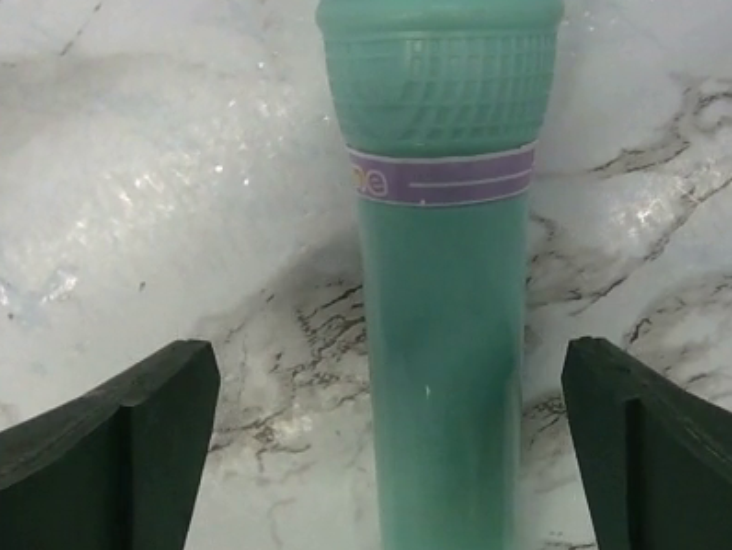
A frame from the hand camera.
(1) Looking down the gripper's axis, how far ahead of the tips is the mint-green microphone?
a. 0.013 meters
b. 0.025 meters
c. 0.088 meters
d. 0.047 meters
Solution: b.
